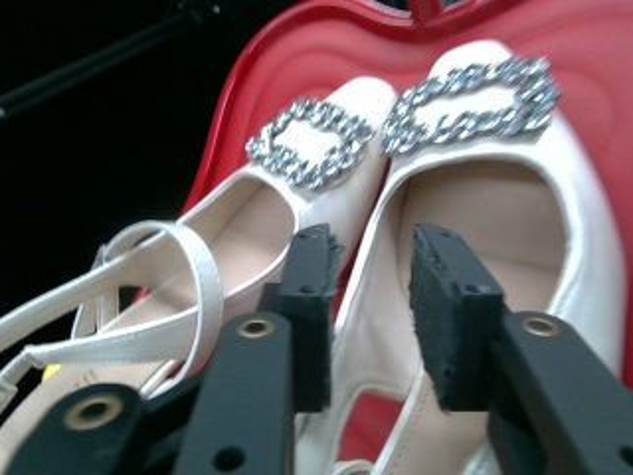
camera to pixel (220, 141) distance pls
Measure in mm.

280 mm

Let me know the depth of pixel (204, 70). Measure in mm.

1243 mm

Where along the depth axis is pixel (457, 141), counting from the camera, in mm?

152 mm

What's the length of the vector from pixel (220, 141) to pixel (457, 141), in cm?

17.3 cm

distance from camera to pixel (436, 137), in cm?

15.6 cm

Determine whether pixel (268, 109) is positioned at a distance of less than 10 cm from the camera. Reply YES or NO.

NO

